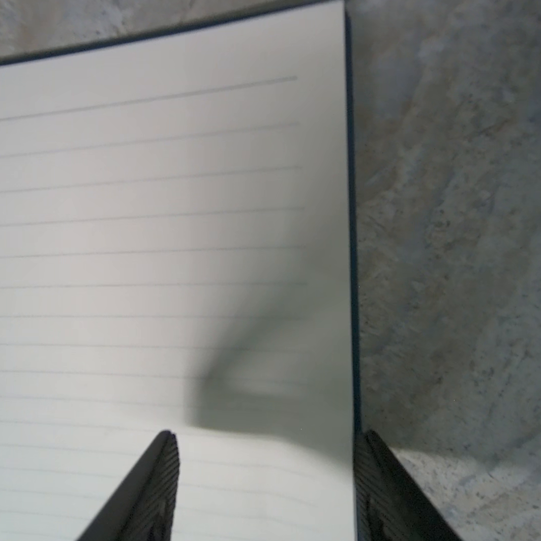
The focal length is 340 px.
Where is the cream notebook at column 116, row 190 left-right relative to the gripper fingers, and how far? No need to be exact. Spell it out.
four centimetres left

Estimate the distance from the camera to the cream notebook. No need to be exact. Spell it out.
ten centimetres

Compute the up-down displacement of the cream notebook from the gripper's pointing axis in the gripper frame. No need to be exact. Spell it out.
six centimetres up

